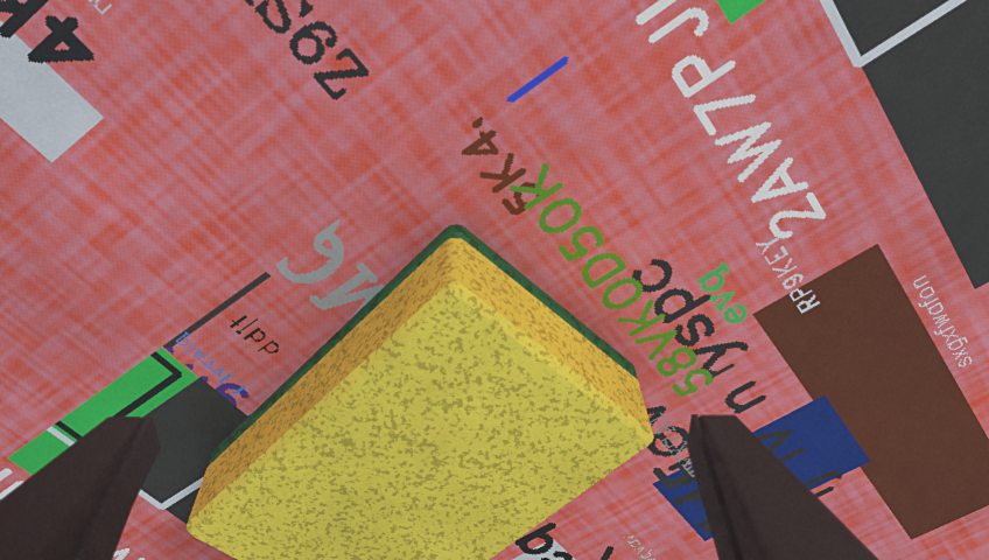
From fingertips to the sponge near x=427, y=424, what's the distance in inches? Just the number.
3.8

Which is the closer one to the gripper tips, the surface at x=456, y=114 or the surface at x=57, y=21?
surface at x=456, y=114

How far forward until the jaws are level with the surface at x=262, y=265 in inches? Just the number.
4.0

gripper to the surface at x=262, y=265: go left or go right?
left

